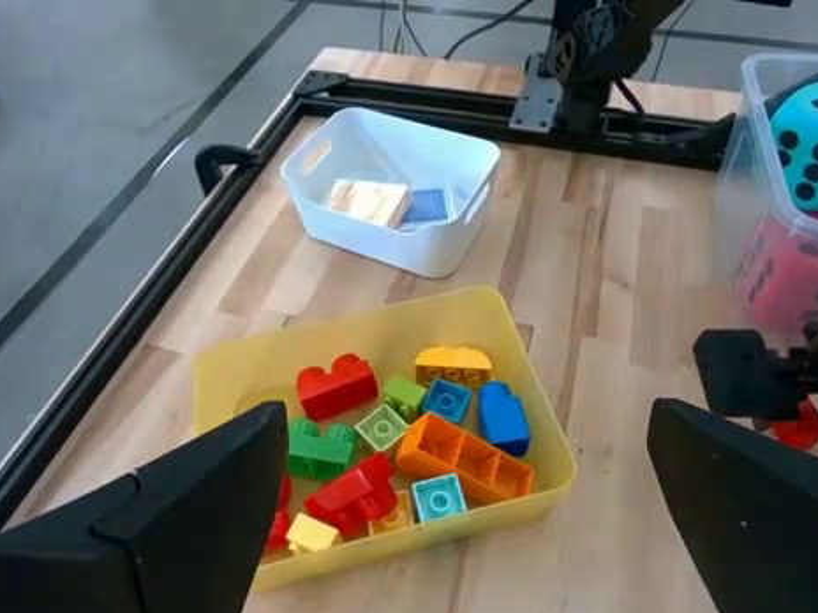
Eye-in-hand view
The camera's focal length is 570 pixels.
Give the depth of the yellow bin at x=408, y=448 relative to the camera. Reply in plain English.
In camera coordinates, the yellow bin at x=408, y=448 has a depth of 410 mm.
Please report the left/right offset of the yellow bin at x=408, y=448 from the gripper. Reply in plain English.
The horizontal offset in the image from the tool tip to the yellow bin at x=408, y=448 is 20 mm left.
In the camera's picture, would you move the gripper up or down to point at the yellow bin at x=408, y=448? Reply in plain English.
Aiming the end effector at the yellow bin at x=408, y=448 requires, in the camera image, a move down.
